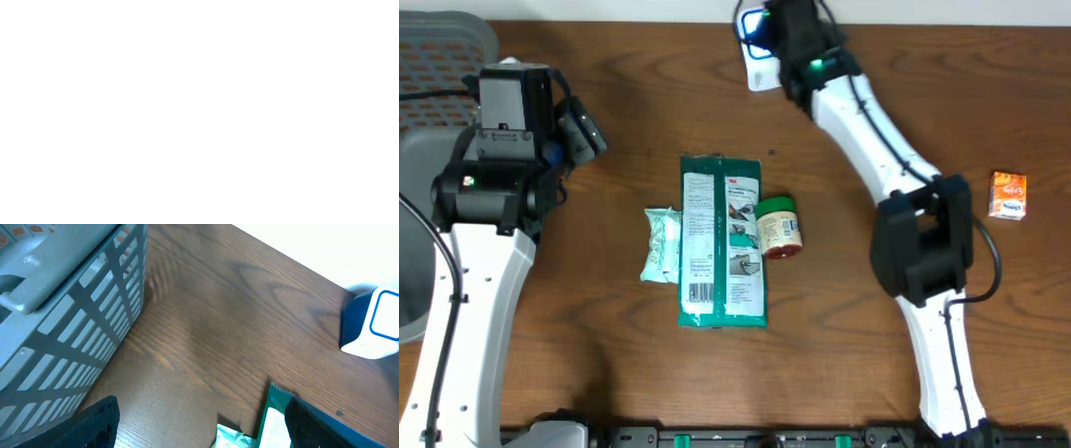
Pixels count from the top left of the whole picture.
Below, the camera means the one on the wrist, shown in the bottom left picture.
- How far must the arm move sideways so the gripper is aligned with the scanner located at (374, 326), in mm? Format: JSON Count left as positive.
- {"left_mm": -314}
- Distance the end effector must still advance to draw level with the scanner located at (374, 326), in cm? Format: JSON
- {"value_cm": 26.4}
